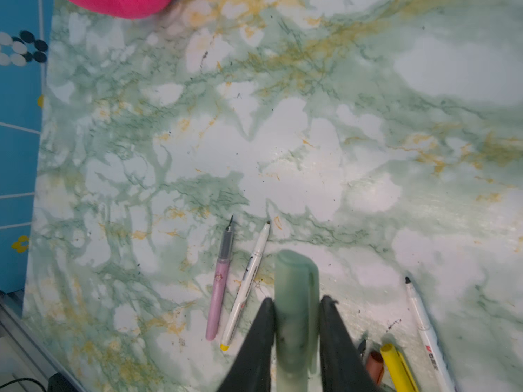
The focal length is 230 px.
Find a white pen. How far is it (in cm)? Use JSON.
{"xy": [252, 268], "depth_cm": 21.5}
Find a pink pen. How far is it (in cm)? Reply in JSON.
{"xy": [226, 245], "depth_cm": 22.9}
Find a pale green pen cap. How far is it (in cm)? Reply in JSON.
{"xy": [296, 274], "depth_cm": 8.8}
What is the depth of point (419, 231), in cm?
17.0
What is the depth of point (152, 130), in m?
0.28
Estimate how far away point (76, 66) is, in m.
0.33
